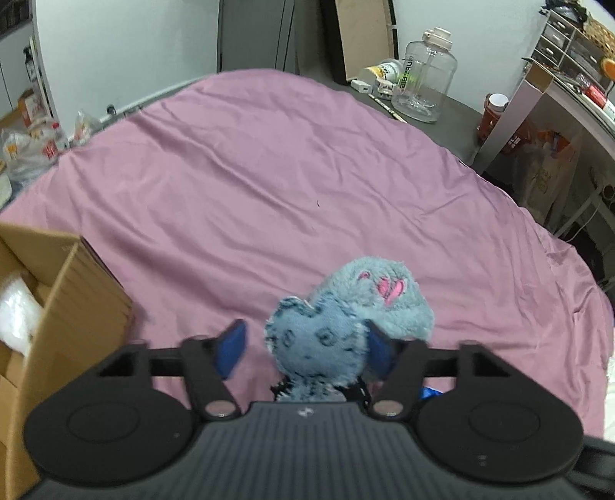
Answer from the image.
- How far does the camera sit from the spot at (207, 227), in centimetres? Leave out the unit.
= 26.3
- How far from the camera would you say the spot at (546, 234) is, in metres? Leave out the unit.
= 0.337
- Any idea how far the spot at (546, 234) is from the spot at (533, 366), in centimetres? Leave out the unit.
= 23.8
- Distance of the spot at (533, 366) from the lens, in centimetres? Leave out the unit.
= 22.1
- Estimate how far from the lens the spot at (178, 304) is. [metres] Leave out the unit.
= 0.215
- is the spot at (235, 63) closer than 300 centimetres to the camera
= yep
